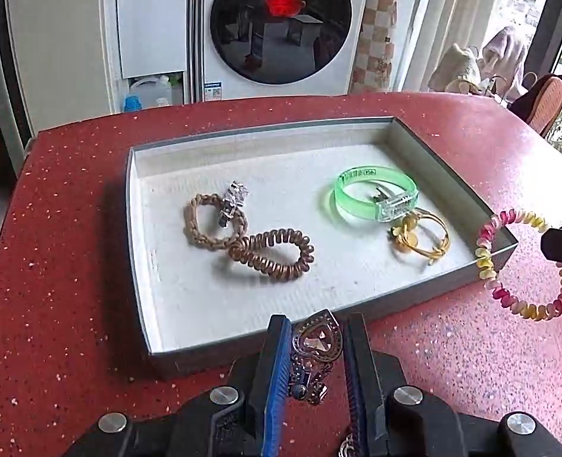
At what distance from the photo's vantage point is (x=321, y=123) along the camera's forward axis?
1.220ft

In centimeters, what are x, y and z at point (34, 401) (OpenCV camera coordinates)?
(-16.7, 11.2, 18.3)

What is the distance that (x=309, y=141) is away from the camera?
0.380 m

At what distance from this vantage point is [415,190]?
0.307m

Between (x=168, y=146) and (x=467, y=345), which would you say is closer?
(x=467, y=345)

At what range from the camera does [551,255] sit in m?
0.167

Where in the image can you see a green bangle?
[374, 192]

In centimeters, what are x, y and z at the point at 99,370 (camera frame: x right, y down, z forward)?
(-12.1, 9.1, 20.8)

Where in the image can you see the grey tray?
[171, 348]

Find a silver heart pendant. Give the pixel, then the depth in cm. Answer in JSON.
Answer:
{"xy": [314, 339], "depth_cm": 12.3}

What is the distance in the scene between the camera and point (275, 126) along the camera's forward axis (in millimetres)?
357

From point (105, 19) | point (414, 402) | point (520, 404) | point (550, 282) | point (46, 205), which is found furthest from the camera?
point (105, 19)

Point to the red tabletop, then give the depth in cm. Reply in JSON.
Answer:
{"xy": [523, 360], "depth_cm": 22.2}

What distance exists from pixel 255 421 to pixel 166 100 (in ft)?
4.233

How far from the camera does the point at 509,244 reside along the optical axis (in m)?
0.269

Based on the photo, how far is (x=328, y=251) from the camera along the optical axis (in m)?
0.286

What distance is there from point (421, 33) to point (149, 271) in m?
1.330

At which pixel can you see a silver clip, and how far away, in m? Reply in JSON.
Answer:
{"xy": [234, 195], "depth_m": 0.309}

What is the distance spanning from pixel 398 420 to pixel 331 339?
0.176 ft

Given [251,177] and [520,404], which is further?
[251,177]

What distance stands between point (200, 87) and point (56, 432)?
3.618 ft

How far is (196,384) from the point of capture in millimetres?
208

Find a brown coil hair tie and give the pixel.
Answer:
(272, 255)
